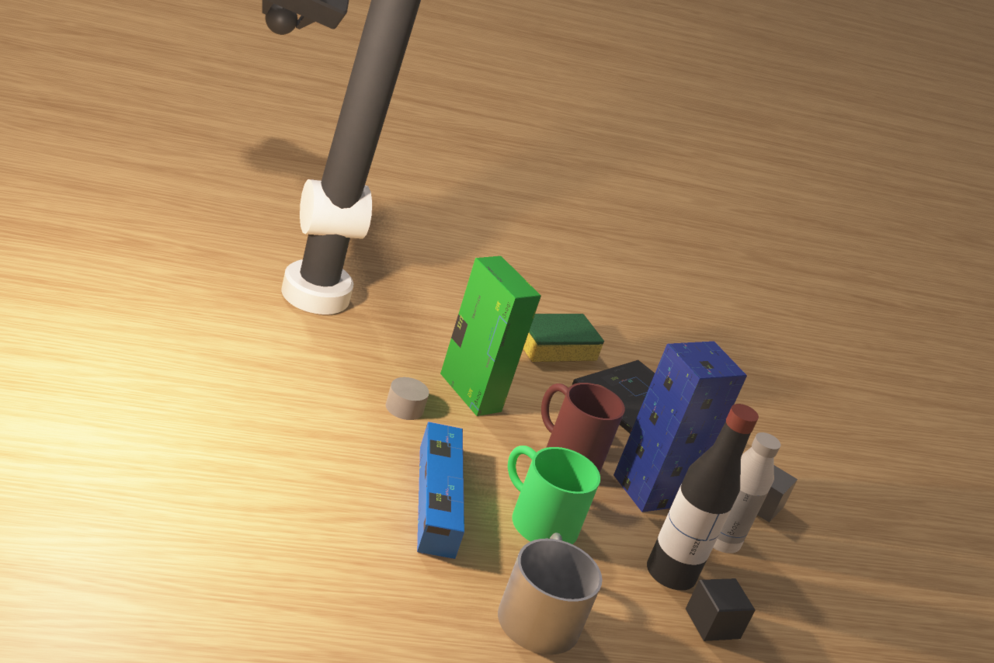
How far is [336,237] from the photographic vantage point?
1.679 metres

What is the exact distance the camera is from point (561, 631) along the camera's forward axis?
129.6 centimetres

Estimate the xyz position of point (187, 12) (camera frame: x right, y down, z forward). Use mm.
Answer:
(-596, -616, 2489)

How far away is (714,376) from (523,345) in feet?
0.829

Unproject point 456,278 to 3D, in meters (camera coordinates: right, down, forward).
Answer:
(-0.060, -0.078, 1.906)

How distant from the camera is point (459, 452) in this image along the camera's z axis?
4.874 ft

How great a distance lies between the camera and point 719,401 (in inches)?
58.69

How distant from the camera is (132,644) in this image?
3.868ft

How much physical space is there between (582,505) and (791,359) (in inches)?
26.48

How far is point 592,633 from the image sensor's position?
4.445 feet

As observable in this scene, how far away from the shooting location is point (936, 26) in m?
4.075

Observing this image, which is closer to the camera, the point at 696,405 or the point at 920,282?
the point at 696,405

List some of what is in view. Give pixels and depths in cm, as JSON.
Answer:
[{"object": "mug", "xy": [581, 425], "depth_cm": 152.1}]

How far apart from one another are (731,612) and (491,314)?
0.456 m

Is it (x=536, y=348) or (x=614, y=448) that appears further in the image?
(x=536, y=348)

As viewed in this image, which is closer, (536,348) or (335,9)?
(536,348)

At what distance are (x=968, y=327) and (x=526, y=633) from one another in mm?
1275

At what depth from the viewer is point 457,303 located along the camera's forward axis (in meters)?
1.846
